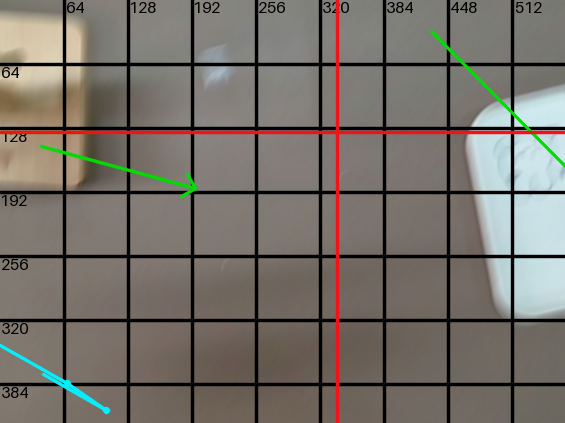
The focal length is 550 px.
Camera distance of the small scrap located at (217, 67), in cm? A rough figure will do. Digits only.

54

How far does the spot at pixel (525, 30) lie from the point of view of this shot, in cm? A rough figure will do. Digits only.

54

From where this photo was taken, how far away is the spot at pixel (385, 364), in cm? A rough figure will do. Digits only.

57

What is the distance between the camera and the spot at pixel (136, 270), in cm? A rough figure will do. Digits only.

56

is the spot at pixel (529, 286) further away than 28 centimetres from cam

Yes

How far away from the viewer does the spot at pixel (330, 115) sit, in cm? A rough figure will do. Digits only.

55

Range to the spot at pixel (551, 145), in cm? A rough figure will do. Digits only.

55

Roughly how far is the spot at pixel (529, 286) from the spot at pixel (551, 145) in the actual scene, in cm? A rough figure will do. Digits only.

14

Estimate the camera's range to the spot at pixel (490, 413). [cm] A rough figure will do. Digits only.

58

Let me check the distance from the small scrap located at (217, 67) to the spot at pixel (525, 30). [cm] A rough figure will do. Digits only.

30

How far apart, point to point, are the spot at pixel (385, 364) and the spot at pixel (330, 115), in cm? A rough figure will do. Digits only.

26

